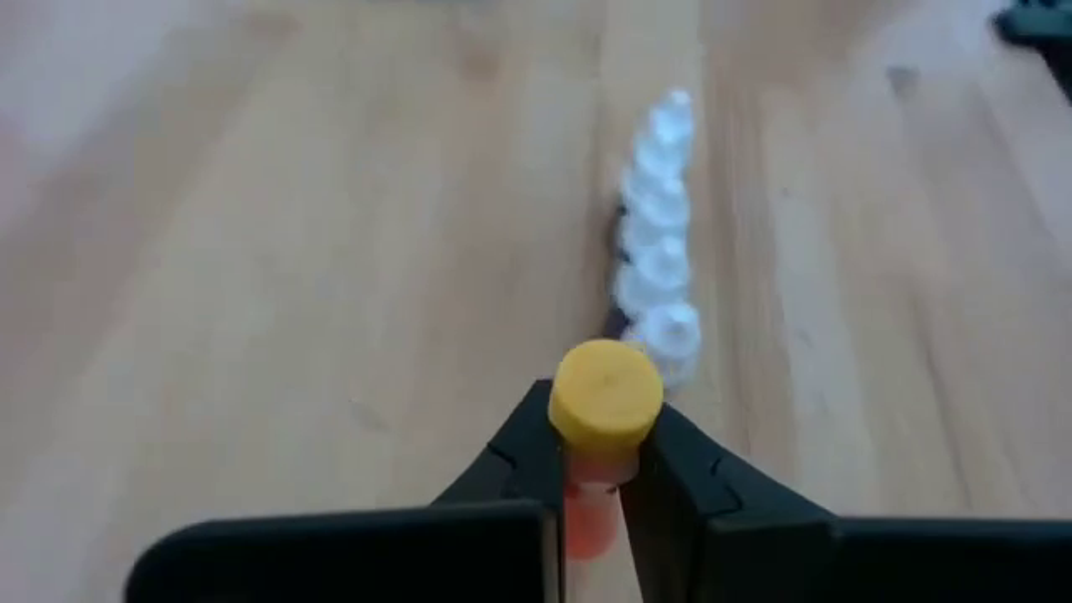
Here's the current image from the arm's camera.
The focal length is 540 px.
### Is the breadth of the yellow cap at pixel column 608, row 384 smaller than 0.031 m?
yep

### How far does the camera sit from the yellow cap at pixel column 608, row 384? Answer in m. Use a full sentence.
From the lens, the yellow cap at pixel column 608, row 384 is about 0.08 m away.

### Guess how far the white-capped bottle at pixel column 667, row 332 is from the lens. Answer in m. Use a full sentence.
The camera sees the white-capped bottle at pixel column 667, row 332 at a depth of 0.13 m.

